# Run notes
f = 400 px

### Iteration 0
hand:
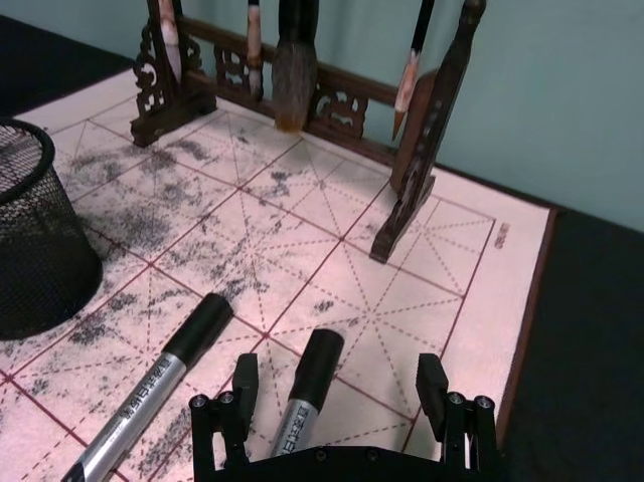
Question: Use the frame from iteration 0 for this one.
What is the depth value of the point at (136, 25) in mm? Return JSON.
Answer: {"result_mm": 491}

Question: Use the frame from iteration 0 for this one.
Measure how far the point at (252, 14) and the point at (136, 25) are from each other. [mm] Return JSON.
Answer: {"result_mm": 301}


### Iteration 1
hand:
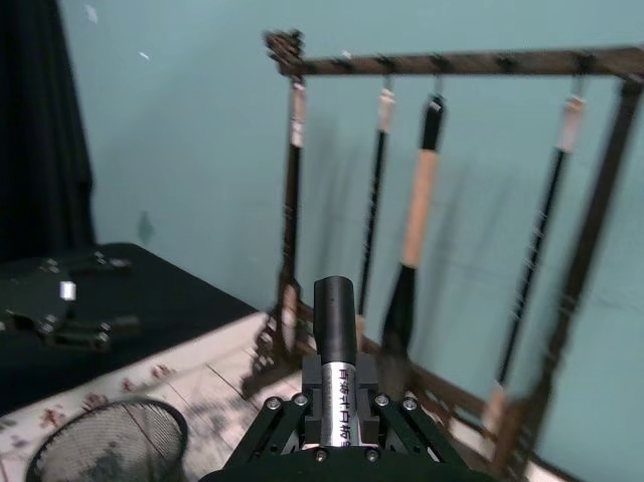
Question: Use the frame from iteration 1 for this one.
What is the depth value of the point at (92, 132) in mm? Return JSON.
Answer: {"result_mm": 906}

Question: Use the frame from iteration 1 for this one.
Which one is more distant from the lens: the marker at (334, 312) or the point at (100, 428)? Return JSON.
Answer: {"result": "point at (100, 428)"}


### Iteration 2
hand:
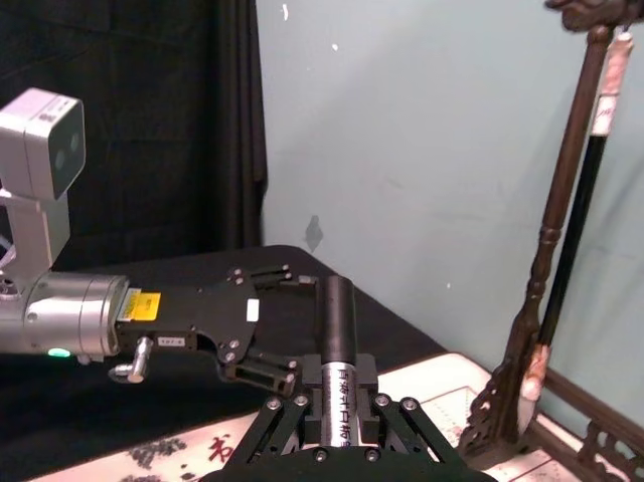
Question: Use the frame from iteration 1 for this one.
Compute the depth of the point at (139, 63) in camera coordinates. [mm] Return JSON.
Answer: {"result_mm": 720}


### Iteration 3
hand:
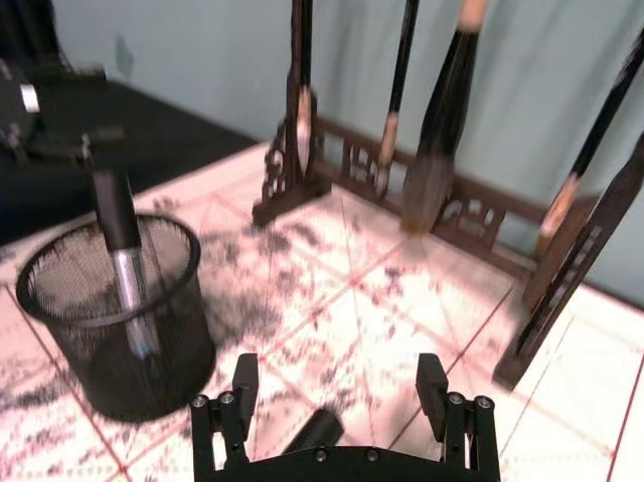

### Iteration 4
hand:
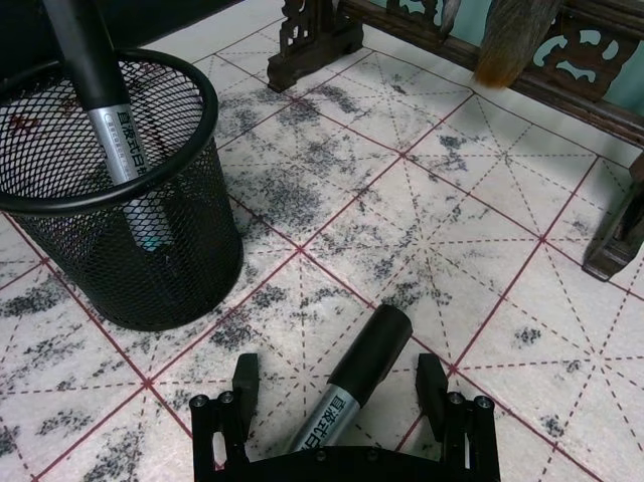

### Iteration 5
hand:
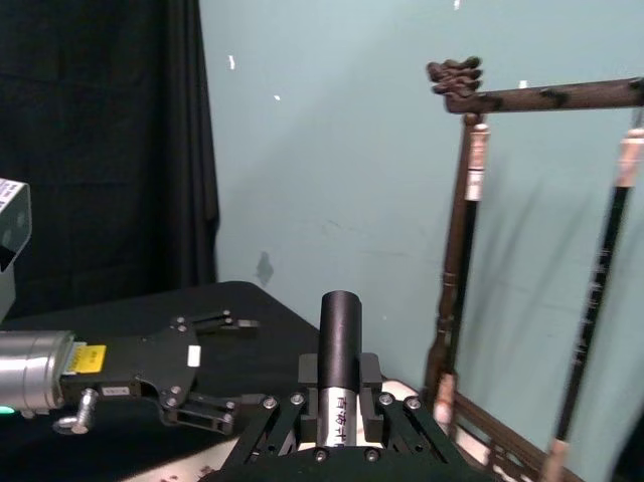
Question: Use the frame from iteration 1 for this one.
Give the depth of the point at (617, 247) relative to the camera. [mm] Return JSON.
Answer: {"result_mm": 317}

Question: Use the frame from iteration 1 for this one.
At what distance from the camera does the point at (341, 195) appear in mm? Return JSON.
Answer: {"result_mm": 488}

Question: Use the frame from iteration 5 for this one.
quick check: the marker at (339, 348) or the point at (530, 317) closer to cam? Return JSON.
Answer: {"result": "marker at (339, 348)"}

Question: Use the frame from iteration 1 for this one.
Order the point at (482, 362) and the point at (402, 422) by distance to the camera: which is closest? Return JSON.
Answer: {"result": "point at (402, 422)"}

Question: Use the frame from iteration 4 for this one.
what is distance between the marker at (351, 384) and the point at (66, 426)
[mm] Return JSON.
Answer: {"result_mm": 125}

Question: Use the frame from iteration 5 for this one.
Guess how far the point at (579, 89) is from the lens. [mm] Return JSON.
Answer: {"result_mm": 217}

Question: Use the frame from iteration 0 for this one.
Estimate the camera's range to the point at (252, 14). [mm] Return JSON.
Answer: {"result_mm": 277}

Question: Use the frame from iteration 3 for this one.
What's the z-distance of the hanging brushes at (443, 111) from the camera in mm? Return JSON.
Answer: {"result_mm": 238}

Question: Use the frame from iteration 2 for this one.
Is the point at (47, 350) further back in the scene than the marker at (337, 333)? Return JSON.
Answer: {"result": true}

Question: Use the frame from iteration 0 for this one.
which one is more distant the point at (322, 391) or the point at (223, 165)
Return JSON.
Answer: {"result": "point at (223, 165)"}

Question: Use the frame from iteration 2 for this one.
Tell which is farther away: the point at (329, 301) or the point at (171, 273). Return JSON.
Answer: {"result": "point at (171, 273)"}

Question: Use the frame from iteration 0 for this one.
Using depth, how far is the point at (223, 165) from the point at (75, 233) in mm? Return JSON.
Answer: {"result_mm": 157}

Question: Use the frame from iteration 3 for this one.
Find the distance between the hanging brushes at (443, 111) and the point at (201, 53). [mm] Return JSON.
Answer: {"result_mm": 456}

